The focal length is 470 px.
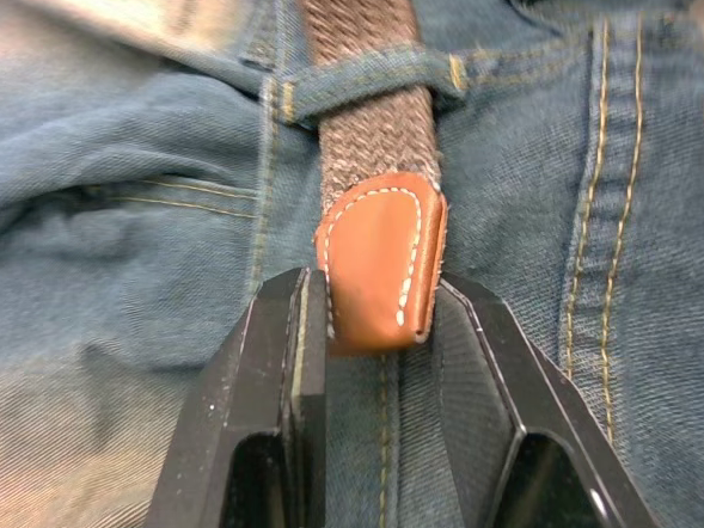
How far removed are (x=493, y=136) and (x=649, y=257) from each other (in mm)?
43

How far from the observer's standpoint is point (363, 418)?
0.330ft

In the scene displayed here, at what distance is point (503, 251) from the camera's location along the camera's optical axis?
10.3 centimetres

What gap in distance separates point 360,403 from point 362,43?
85mm

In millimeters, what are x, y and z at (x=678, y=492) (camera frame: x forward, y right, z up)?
(85, 59, -41)

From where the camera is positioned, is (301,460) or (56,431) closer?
(301,460)

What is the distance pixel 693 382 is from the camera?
0.294 ft

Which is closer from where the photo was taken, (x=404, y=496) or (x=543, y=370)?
(x=543, y=370)

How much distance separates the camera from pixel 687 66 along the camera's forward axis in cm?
10.2

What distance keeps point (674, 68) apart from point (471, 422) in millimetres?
91

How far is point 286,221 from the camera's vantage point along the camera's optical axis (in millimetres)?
114

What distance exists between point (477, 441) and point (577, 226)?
0.053m

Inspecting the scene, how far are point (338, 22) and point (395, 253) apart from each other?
6.4 cm

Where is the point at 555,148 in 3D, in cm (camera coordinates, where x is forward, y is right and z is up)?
(10.2, 4.4, 2.5)

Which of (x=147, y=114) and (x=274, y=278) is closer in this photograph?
(x=274, y=278)

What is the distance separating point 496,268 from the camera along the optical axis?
103mm

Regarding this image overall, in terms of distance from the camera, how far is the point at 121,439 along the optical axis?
10.3 cm

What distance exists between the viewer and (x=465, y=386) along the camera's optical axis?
0.072 meters

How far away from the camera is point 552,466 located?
58 millimetres

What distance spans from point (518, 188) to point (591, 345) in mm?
36

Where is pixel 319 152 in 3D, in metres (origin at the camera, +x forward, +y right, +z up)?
(0.119, -0.008, 0.028)
